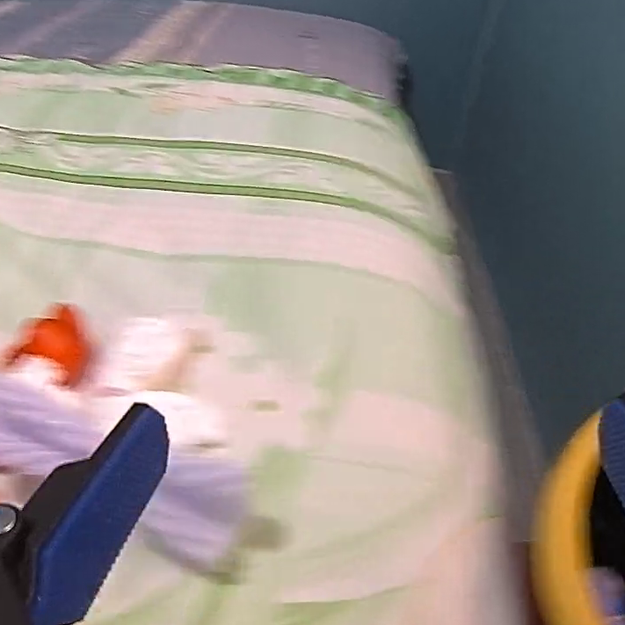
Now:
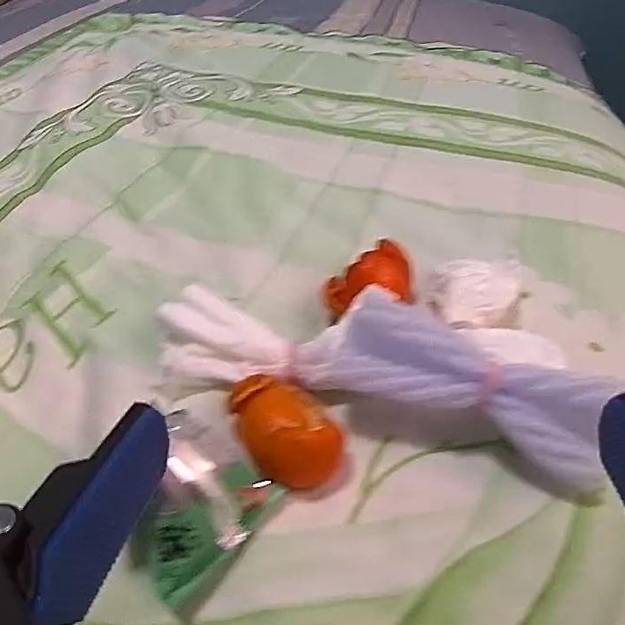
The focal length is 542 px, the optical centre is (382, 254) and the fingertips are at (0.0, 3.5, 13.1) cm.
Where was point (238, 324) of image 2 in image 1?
out of view
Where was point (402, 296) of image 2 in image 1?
[64, 364]
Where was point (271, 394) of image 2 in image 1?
out of view
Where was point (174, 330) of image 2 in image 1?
out of view
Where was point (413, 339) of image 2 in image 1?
[25, 418]
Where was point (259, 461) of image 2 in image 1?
out of view
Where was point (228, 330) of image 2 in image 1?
out of view
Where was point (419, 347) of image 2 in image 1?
[31, 425]
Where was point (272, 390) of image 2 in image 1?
out of view
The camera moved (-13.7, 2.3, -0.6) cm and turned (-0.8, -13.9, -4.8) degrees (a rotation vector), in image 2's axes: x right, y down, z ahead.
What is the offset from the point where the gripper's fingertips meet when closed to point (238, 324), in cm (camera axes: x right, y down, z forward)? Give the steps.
Same point in image 1: out of view, so can't triangulate
Estimated depth ≈ 29.0 cm
Right of the camera ≈ -8.0 cm
Down from the camera ≈ 3.9 cm
From the fingertips = (right, down, depth) - fingertips = (-8.0, 3.9, 29.0) - (0.0, 3.5, 13.1) = (-8.0, 0.4, 15.9) cm
Between the fingers? no
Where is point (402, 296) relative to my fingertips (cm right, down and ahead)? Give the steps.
Same point in image 1: (64, 364)
Lens distortion: too large to triangulate
Estimated depth ≈ 33.6 cm
Right of the camera = (x - centre x) · depth / focal length = (402 - 382) · 33.6 / 542 = 1.2 cm
Down from the camera = (y - centre y) · depth / focal length = (296 - 254) · 33.6 / 542 = 2.6 cm
From the fingertips = (right, down, depth) - fingertips = (1.2, 2.6, 33.6) - (0.0, 3.5, 13.1) = (1.2, -0.9, 20.5) cm
Between the fingers? no
